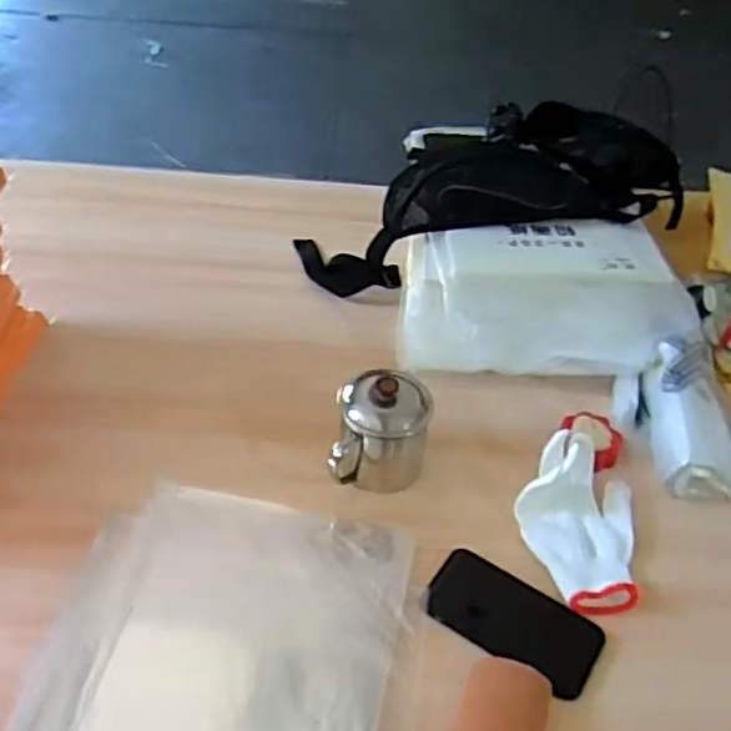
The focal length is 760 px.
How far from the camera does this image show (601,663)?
644 mm

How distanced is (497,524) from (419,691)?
0.617ft

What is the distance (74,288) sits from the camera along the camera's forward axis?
952 millimetres

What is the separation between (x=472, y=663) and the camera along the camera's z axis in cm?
61.4

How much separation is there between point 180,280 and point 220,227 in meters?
0.132

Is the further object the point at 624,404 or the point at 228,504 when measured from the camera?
the point at 624,404

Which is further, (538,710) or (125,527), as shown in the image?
(125,527)

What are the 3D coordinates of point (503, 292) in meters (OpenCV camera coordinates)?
(0.153, -0.081, 0.848)

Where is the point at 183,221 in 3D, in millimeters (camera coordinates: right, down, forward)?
(-263, -208, 1103)

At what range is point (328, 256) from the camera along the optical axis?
103.0 centimetres

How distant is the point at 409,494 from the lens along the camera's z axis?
2.541 feet

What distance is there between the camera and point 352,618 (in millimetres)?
649

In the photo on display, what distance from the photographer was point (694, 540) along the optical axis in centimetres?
72.6

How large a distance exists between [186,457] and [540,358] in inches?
15.89

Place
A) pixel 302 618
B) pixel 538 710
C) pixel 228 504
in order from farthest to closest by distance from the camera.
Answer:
1. pixel 228 504
2. pixel 302 618
3. pixel 538 710

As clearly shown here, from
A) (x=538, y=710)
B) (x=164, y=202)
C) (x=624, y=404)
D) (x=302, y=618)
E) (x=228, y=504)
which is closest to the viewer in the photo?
(x=538, y=710)

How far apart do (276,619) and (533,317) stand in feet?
1.395

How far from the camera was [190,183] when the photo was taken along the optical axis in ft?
3.890

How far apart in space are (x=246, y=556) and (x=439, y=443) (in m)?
0.257

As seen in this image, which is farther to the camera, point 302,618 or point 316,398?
point 316,398

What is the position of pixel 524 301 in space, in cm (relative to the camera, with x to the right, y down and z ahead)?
(17.6, -7.1, 84.4)

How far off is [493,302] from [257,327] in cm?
29.3

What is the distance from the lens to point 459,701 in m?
0.596
